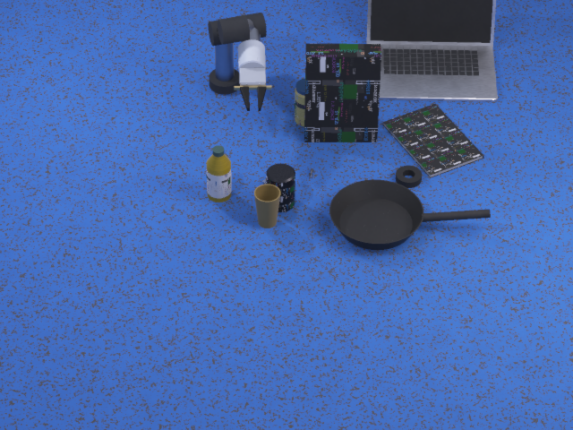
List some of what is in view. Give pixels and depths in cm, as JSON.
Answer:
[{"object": "cup", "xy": [267, 204], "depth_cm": 493.3}, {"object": "can", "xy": [285, 184], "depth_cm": 497.6}]

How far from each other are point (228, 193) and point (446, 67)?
0.797 meters

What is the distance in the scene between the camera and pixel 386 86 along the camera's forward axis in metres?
5.404

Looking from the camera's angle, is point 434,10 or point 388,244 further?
point 434,10

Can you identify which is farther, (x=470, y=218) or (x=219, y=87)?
(x=219, y=87)

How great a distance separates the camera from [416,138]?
524.5cm

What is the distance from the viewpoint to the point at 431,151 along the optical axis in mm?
5206

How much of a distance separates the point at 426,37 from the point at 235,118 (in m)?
0.622

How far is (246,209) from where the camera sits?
16.581 ft

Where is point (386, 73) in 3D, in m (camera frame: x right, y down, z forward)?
(0.276, -0.390, 5.444)

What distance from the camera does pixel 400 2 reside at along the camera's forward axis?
548.3cm

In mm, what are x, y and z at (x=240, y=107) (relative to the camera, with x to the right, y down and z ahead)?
(-125, -294, 5354)

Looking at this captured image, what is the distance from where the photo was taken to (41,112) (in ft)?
17.491

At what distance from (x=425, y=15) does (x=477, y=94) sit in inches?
11.40

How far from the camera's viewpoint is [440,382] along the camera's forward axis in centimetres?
461.8

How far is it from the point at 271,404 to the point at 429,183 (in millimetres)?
871

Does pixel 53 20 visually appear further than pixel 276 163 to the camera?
Yes

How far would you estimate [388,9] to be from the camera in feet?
18.023
